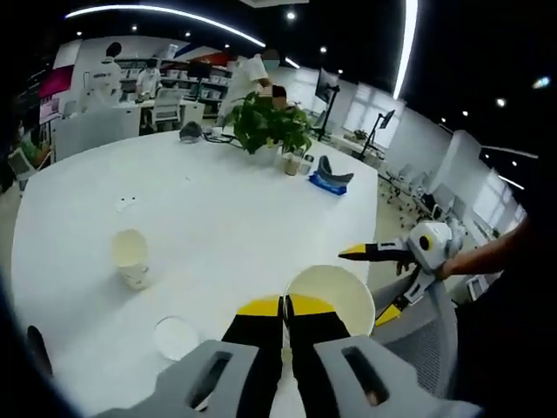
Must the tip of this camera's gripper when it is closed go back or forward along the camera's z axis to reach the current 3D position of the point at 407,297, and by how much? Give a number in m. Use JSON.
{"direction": "forward", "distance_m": 0.077}

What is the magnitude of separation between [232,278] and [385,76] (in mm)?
5527

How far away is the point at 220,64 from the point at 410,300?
6.432 metres

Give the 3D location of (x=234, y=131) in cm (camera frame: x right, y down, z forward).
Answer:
(-21.6, -34.8, 75.6)

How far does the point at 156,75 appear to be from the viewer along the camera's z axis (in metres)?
2.276

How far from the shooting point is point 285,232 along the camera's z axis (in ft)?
1.534

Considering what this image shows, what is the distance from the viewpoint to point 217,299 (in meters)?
0.266

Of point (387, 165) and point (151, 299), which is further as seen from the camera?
point (387, 165)

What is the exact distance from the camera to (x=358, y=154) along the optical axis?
3.427m

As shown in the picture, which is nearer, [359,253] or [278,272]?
[359,253]

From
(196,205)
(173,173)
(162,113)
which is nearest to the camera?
(196,205)

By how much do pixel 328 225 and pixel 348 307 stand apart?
44.4 cm

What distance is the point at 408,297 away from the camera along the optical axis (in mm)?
200

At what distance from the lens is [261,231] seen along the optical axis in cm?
44.4

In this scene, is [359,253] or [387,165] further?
[387,165]

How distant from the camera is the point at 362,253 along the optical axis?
0.285 metres

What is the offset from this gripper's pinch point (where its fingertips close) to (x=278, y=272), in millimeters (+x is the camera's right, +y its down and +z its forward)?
(-5, 78, 233)

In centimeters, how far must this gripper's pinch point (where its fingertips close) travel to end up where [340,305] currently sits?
5.4

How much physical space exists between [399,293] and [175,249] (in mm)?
457

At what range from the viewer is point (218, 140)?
3.069 feet

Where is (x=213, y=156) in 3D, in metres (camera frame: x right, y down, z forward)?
(-0.304, -0.230, 0.747)

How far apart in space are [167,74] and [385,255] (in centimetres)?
569.2

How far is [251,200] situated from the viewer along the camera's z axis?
0.545m

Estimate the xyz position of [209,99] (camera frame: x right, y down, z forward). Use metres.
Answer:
(-2.221, -3.290, 4.538)

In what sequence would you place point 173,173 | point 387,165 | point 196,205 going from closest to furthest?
point 196,205, point 173,173, point 387,165

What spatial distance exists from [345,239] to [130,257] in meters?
0.524

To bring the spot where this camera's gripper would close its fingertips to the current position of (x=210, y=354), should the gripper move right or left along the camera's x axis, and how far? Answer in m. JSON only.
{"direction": "left", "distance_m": 0.023}
